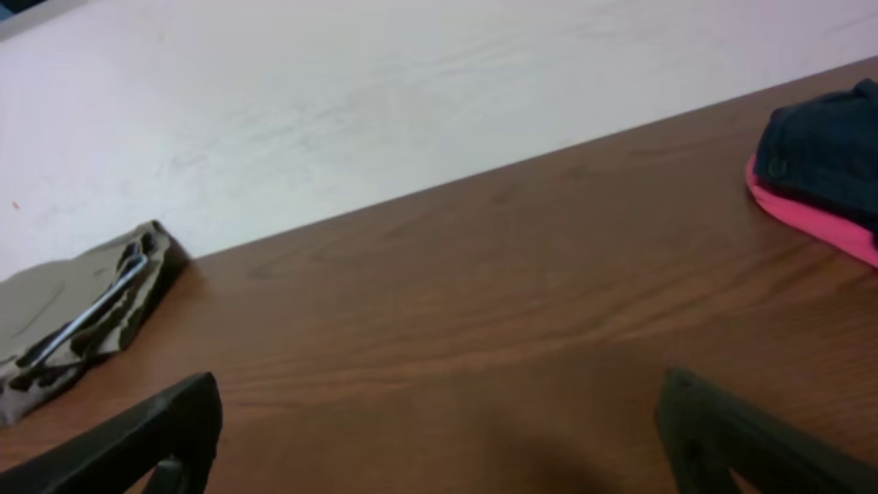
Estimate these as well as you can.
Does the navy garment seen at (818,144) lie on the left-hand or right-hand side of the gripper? right
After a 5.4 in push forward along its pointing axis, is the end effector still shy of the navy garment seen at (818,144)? yes
